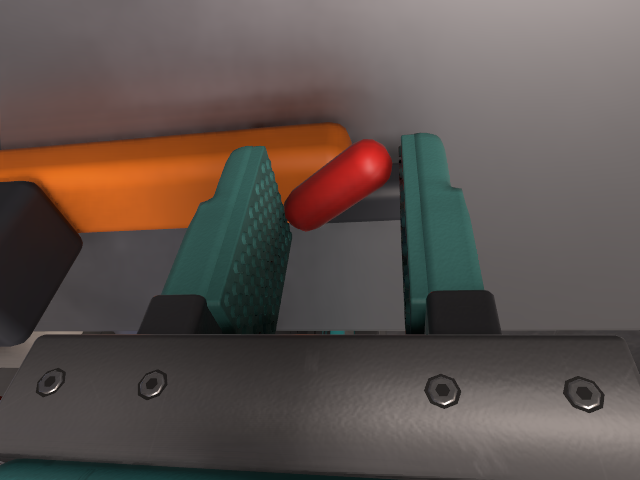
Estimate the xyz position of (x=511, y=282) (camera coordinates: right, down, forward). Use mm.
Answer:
(127, 28, 293)

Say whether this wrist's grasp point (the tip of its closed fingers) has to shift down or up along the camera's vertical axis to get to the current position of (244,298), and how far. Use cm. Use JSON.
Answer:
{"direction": "down", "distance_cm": 2.7}

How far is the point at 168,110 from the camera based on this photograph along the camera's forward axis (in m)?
0.216

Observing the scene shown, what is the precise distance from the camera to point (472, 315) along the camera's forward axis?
0.073m

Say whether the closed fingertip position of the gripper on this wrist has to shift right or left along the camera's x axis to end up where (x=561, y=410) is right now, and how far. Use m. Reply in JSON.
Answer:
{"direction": "right", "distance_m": 0.025}

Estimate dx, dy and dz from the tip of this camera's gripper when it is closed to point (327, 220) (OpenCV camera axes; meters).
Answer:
(-0.004, 0.009, -0.007)

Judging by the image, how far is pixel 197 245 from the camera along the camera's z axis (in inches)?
3.78

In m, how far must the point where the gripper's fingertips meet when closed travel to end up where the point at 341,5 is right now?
0.089

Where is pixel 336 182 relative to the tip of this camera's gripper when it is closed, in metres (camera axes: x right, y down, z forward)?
(-0.002, 0.000, -0.018)

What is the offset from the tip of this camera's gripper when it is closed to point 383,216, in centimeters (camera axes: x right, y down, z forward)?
(2.2, 0.4, 6.6)

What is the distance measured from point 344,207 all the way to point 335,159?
13mm

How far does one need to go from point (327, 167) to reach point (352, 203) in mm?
12

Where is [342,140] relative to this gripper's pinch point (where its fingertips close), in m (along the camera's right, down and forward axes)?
(0.004, -0.031, 0.068)

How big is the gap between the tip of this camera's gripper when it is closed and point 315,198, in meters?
0.015

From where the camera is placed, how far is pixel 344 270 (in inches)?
11.77

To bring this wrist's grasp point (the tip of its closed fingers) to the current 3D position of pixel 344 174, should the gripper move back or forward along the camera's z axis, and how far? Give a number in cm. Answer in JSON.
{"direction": "back", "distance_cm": 2.0}

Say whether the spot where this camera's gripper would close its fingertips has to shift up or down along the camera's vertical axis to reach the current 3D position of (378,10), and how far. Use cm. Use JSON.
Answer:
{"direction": "up", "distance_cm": 7.6}

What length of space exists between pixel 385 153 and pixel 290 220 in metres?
0.033

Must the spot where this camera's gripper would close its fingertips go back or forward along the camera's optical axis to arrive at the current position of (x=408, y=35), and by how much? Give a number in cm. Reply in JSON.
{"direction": "forward", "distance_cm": 4.9}

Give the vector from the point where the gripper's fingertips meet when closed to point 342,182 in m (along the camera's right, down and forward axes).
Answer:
(0.000, 0.000, -0.019)
